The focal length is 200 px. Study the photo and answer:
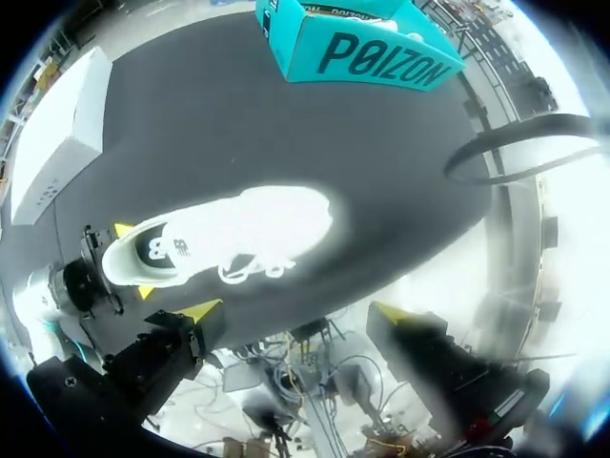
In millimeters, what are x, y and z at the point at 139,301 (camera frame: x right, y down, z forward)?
(-271, 118, 248)

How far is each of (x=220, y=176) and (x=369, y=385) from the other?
47.41 inches

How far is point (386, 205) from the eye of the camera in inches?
12.93

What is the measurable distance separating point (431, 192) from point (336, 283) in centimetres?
27.8

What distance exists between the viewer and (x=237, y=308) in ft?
0.931

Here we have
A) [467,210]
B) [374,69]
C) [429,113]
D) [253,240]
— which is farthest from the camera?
[467,210]

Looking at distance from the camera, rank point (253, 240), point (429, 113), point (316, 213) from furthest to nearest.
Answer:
point (429, 113) → point (316, 213) → point (253, 240)

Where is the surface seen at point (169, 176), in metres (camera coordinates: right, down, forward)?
(-0.199, -0.085, 0.254)

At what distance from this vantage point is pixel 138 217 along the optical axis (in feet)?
0.804

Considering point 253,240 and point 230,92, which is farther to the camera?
point 230,92

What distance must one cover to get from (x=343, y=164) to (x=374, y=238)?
13.3 cm

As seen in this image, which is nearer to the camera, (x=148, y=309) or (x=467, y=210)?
(x=148, y=309)

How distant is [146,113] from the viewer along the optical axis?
0.766ft

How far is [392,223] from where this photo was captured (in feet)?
1.090

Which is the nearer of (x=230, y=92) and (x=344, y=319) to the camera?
(x=230, y=92)

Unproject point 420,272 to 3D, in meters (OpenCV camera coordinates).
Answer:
(0.844, 0.283, 1.193)

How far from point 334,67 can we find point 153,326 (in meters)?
0.395

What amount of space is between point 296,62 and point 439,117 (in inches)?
15.43

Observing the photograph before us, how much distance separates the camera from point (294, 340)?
0.957 meters

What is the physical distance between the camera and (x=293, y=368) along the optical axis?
89.4 cm

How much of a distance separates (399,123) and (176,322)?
0.453 metres

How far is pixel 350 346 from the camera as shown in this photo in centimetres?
86.5

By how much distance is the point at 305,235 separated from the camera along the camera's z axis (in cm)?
24.5
